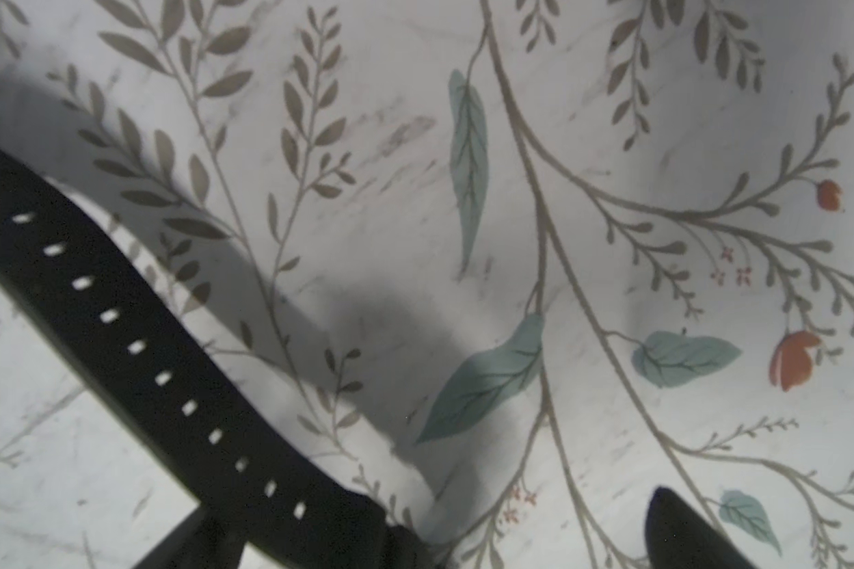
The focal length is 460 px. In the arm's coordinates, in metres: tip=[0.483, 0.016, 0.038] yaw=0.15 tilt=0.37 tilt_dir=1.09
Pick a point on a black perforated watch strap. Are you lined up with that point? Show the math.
Black perforated watch strap: pixel (123, 310)
Spot straight below the gripper: (421, 459)
Error right in the picture ≈ -0.056 m
Error up in the picture ≈ 0.042 m
Picture right, in the arm's axes = (cos(yaw), sin(yaw)) = (cos(0.15), sin(0.15)) = (0.989, 0.149)
Picture up, in the arm's axes = (-sin(yaw), cos(yaw)) = (-0.149, 0.989)
Move = error right · picture right + error up · picture up = -0.056 · (0.989, 0.149) + 0.042 · (-0.149, 0.989) = (-0.062, 0.033) m
New position = tip + move = (0.483, 0.016) + (-0.062, 0.033) = (0.421, 0.049) m
Length of the move = √((-0.062)² + 0.033²) = 0.070 m
Lined up (within 0.02 m)? 0.070 ≥ 0.02, so no
